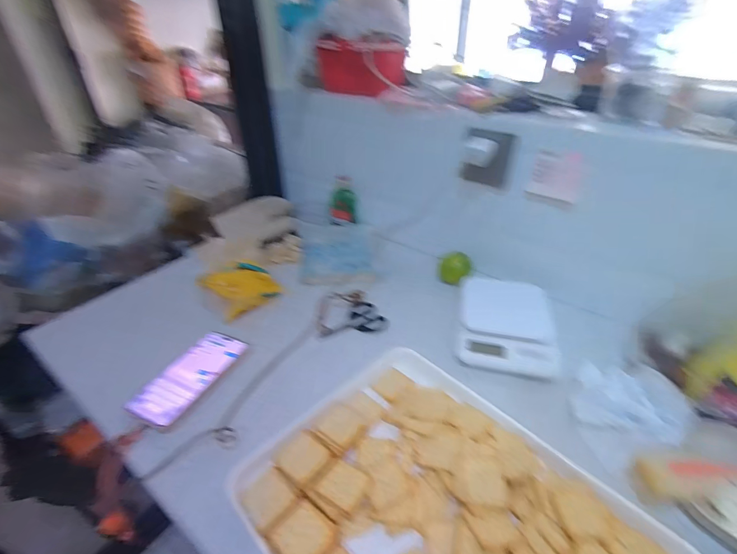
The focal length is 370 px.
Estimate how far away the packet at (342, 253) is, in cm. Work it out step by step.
Endpoints: (301, 253), (374, 253)
Physical span ≈ 15.2 cm
Apparent span = 374 - 301 = 73 px
Depth = focal length * physical span / apparent span = 370 * 15.2 / 73 = 77.0 cm
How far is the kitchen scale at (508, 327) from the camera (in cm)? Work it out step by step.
Endpoints: (455, 350), (560, 350)
Physical span ≈ 17.1 cm
Apparent span = 560 - 455 = 105 px
Depth = focal length * physical span / apparent span = 370 * 17.1 / 105 = 60.3 cm
